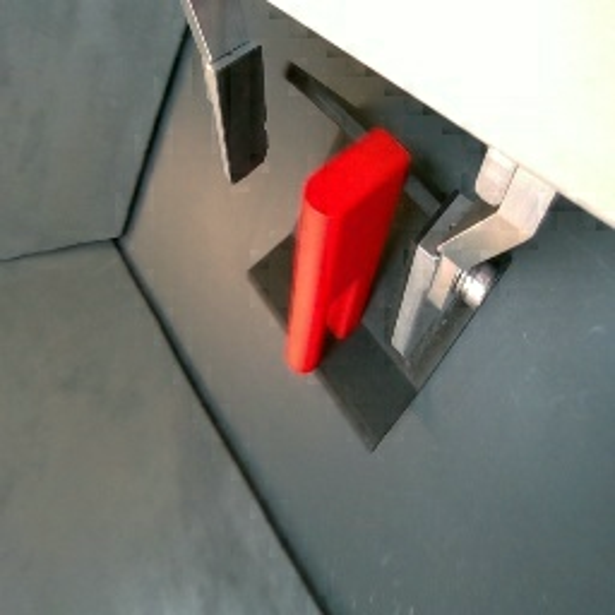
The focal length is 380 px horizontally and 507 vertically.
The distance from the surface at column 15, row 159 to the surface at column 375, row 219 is 368 mm.
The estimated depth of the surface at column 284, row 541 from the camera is 306 mm.
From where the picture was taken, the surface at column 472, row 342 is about 215 mm away.
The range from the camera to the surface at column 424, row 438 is 235 mm.
